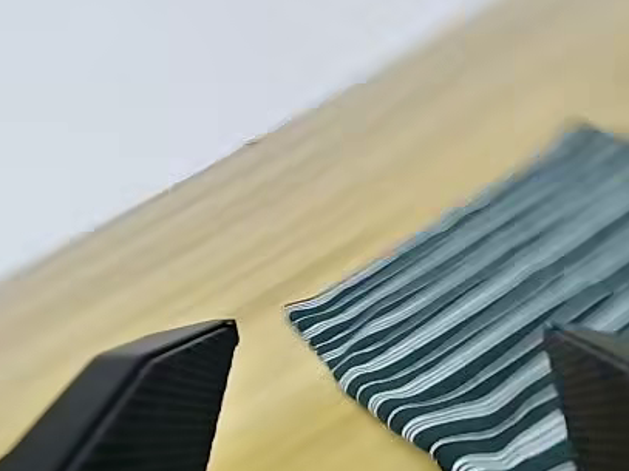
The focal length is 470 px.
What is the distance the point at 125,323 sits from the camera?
472 mm

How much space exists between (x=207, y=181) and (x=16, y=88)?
28.8cm

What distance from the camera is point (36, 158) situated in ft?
2.61

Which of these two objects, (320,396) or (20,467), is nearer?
(20,467)

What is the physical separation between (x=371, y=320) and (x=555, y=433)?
0.14 metres

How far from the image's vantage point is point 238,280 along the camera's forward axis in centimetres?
44.8

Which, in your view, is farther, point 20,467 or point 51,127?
point 51,127

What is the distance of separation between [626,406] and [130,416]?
6.9cm

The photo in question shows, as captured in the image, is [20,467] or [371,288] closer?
[20,467]

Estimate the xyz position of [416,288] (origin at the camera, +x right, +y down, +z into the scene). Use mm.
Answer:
(69, 36, 310)

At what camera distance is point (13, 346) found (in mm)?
535

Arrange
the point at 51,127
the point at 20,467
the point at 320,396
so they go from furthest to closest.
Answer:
the point at 51,127 → the point at 320,396 → the point at 20,467

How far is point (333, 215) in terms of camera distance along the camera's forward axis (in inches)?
19.02

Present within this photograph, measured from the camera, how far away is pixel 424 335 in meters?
0.27

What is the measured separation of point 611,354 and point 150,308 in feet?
1.52

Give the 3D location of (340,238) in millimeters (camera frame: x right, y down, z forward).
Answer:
(24, 3, 431)

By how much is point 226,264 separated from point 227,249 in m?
0.03

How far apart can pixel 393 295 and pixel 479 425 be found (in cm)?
12.5

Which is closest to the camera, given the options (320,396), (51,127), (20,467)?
(20,467)

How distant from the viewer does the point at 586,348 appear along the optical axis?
0.235 ft

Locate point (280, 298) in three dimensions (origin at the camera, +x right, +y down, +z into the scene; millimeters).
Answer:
(-27, 52, 384)

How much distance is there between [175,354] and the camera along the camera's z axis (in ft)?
0.25

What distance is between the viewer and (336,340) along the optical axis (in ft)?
0.99
